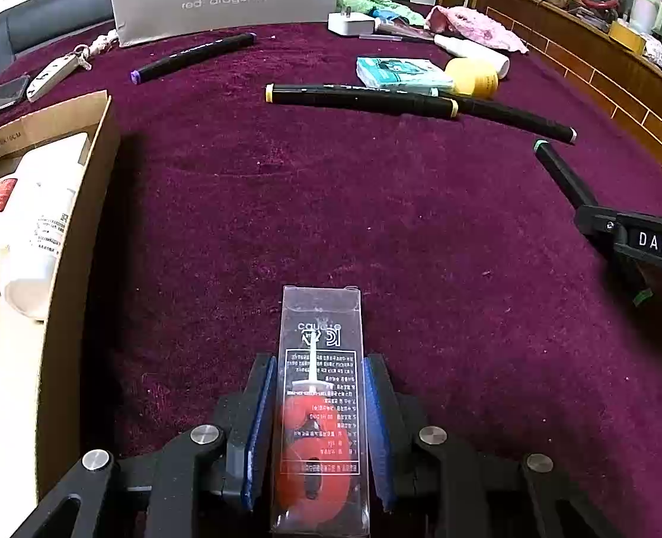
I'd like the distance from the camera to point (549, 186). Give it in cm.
21.6 cm.

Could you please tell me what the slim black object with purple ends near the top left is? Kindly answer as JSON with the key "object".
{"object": "marker pen"}

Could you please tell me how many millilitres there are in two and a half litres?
There are 2,500 millilitres in two and a half litres.

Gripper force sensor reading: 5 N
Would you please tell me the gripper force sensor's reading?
The gripper force sensor reads 5 N.

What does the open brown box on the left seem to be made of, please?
It seems to be made of cardboard.

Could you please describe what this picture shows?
A gripper holds a small clear package over a table covered in dark purple cloth, with black markers, an open box and various other items around it.

